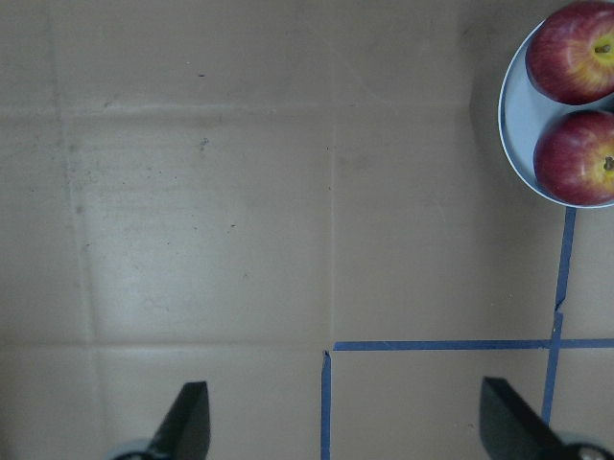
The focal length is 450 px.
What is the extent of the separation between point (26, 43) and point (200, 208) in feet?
0.700

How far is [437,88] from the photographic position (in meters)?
0.408

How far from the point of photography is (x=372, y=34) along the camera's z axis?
0.398m

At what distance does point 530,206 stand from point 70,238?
0.448 metres

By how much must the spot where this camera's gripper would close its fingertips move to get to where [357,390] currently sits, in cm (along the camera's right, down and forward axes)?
(3.9, 11.2, 31.0)

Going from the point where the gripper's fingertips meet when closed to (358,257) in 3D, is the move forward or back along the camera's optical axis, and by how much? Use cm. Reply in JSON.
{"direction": "forward", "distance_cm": 28.1}

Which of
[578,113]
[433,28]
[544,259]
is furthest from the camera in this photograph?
[544,259]

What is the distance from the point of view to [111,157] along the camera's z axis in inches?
16.58

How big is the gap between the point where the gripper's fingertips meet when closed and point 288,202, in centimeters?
28.5

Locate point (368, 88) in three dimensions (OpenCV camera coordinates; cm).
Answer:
(5.5, -13.0, 40.8)

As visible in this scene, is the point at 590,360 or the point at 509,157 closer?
the point at 509,157

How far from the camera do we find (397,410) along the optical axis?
475 millimetres

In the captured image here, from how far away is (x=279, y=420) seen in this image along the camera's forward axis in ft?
1.569

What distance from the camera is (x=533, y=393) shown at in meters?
0.471

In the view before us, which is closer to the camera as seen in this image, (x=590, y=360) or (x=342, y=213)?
(x=342, y=213)

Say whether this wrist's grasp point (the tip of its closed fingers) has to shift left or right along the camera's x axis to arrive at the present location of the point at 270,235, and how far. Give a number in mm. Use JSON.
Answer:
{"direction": "left", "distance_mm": 50}

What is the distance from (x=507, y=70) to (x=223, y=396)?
0.420m

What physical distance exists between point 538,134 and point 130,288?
0.418 m

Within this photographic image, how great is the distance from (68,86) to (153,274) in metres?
0.192

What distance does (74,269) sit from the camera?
0.444 m

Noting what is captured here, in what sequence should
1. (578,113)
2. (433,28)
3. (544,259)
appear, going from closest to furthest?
1. (578,113)
2. (433,28)
3. (544,259)

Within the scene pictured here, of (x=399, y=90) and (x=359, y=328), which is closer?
(x=399, y=90)

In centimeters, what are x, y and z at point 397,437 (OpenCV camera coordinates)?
(9.6, 22.4, 48.2)

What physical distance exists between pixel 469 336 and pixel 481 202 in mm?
139

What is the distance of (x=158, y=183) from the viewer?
426 mm

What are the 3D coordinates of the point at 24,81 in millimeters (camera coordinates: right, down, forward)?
(-261, -136, 407)

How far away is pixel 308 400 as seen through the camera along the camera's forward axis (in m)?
0.473
